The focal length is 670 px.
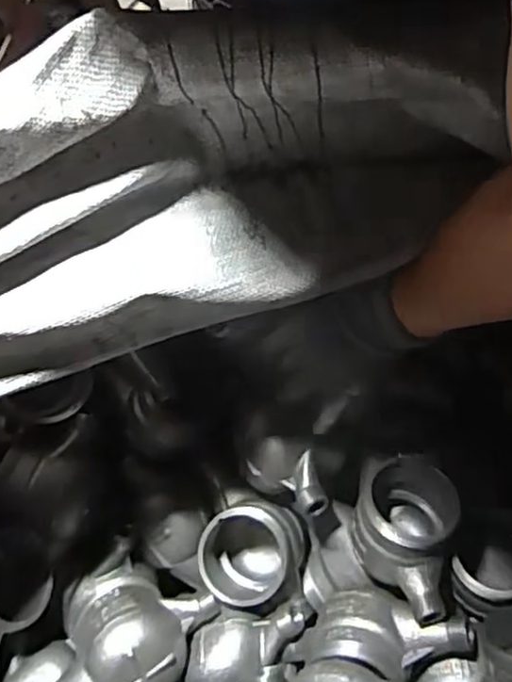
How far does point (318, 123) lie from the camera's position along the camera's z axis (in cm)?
42.8

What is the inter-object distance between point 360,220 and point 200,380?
12.22 inches

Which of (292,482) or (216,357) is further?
(216,357)

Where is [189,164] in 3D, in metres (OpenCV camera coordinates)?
(-0.042, -0.114, 0.429)

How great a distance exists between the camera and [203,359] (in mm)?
692

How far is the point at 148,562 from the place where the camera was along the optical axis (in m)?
0.682

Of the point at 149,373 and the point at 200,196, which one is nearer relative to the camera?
the point at 200,196

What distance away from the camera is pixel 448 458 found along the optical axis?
0.633 m

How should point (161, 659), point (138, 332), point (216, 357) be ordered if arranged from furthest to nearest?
1. point (216, 357)
2. point (161, 659)
3. point (138, 332)

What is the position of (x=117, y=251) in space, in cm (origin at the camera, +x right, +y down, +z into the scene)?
(-8.4, -5.5, 41.7)

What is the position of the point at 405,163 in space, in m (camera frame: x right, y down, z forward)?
(0.101, -0.119, 0.437)

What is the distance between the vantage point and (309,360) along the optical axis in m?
0.577

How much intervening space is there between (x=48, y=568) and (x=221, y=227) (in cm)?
38.5

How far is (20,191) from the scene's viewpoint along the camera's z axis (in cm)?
39.3

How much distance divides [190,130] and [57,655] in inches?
18.69

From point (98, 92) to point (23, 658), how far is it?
19.63 inches

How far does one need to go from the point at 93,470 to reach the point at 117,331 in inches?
10.79

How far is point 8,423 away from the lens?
64.7 cm

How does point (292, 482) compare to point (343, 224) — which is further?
point (292, 482)

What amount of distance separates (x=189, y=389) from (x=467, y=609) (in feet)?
1.075

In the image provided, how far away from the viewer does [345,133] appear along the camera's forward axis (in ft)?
1.428

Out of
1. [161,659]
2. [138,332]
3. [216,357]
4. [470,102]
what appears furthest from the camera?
[216,357]

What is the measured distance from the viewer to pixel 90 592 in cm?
64.6
